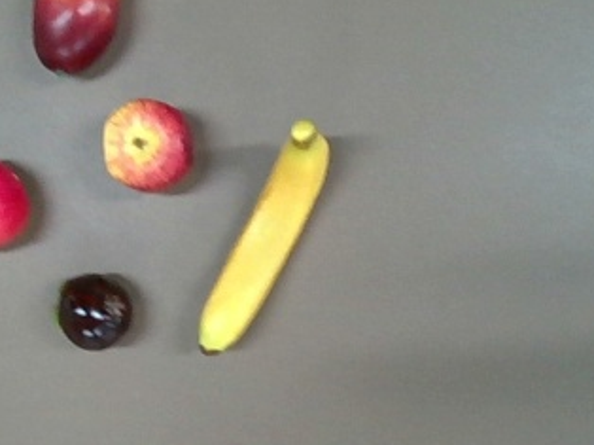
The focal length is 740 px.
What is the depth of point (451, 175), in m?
0.575
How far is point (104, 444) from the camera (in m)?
0.625
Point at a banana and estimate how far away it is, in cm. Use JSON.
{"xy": [269, 235], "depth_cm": 55.2}
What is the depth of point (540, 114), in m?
0.564
